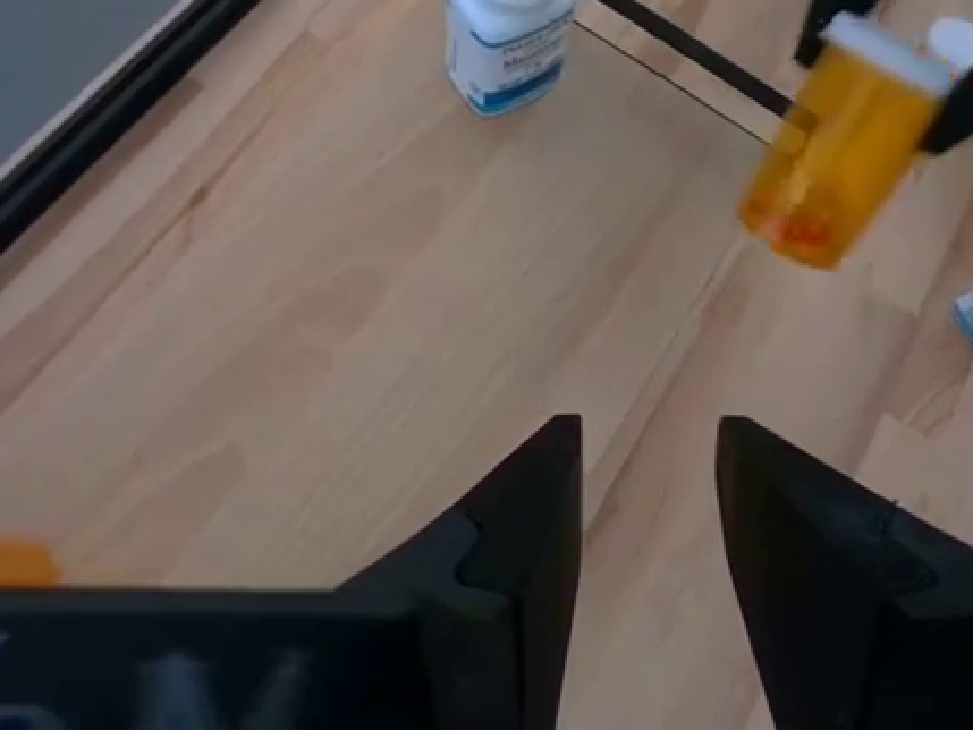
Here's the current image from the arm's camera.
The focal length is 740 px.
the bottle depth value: 20.8 cm
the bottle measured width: 3.8 cm
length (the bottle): 6.8 cm
